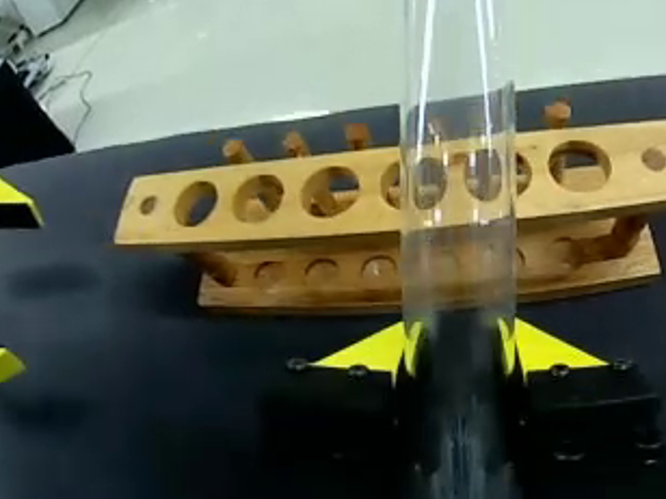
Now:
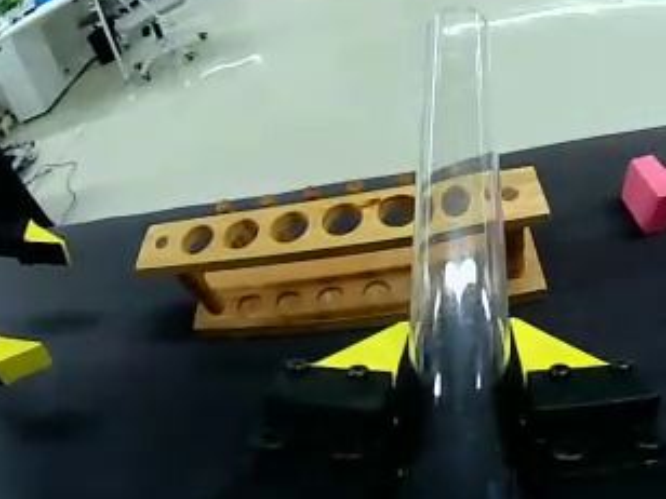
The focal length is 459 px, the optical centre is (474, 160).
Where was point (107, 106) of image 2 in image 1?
[124, 11]
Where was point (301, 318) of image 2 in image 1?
[335, 298]
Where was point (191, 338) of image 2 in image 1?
[196, 314]
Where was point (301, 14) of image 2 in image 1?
out of view
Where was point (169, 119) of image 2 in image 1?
[188, 23]
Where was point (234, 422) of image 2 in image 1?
[254, 430]
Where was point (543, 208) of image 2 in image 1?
out of view
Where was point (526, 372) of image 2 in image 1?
on the gripper
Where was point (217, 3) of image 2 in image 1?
out of view
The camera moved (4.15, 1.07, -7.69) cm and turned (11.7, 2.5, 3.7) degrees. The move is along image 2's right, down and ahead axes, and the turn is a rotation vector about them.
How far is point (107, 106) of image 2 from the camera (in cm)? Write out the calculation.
Match in image 1: (124, 11)
Lens distortion: too large to triangulate
Depth ≈ 221.8 cm
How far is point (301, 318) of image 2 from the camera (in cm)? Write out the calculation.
Match in image 1: (335, 298)
Lens distortion: too large to triangulate
Depth ≈ 26.4 cm
